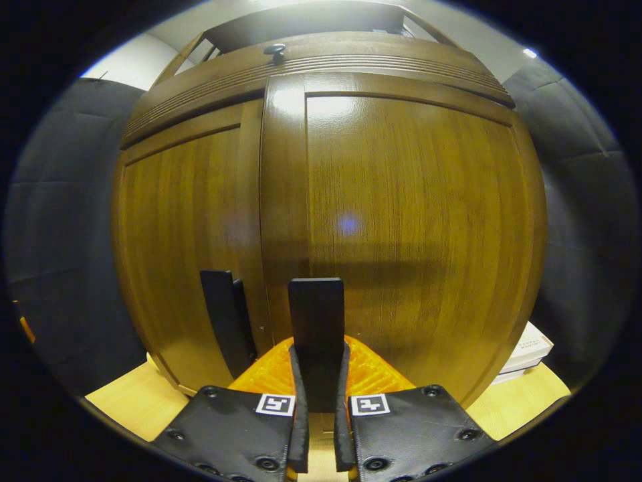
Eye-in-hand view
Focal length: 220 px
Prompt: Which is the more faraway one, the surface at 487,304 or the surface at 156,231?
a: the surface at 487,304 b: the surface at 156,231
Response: b

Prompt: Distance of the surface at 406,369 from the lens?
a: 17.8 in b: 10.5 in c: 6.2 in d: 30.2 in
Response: c

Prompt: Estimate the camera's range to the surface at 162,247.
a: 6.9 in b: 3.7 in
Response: a

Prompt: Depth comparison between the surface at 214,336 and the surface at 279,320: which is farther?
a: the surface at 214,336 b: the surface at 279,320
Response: a

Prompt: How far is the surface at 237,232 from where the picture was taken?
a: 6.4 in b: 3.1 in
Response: a

